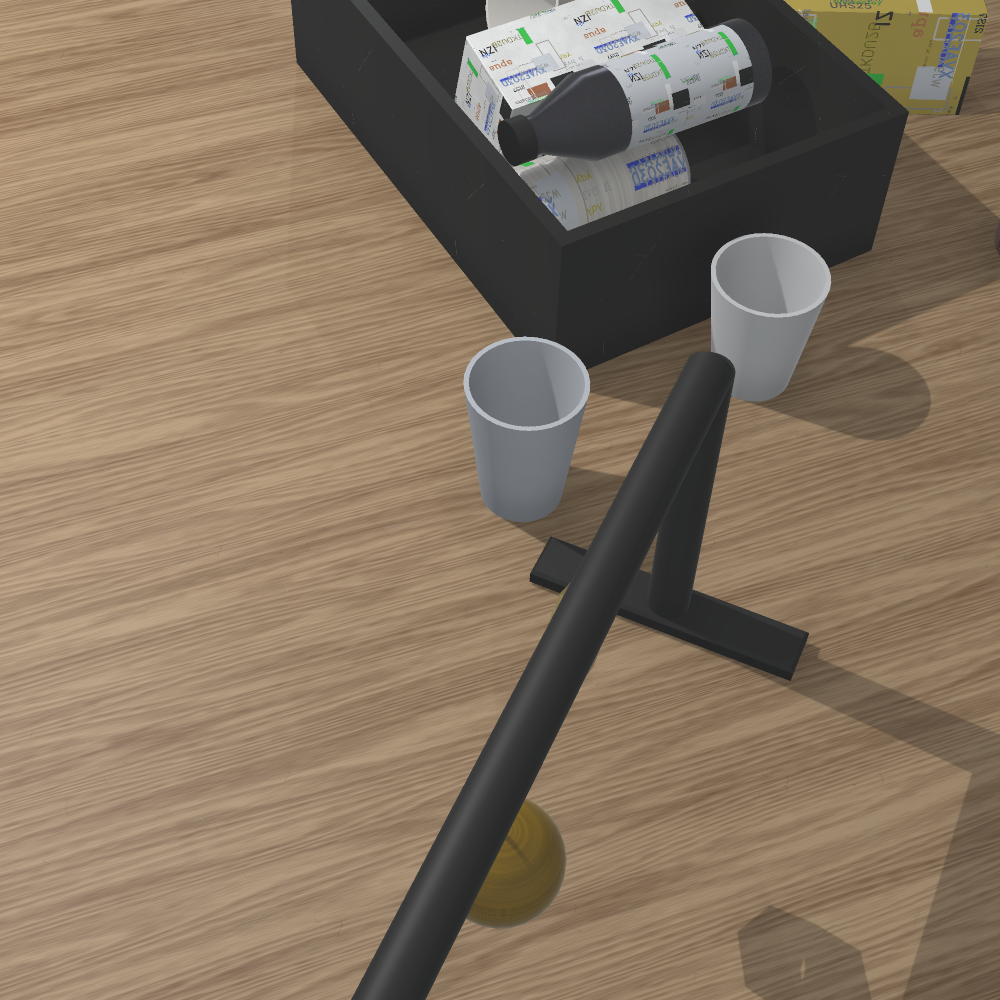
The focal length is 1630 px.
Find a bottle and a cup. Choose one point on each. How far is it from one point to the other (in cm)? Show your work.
Bottle: pixel (644, 96), depth ≈ 104.5 cm
Cup: pixel (765, 287), depth ≈ 103.8 cm
Gap in the image plane ≈ 14.5 cm
Depth gap = 104.5 - 103.8 = 0.7 cm
Total distance = √(gap in the image plane² + depth gap²) = √(14.5² + 0.7²) = 14.5 cm
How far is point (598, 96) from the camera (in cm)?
103.4
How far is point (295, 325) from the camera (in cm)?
107.7
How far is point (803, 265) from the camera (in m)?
1.013
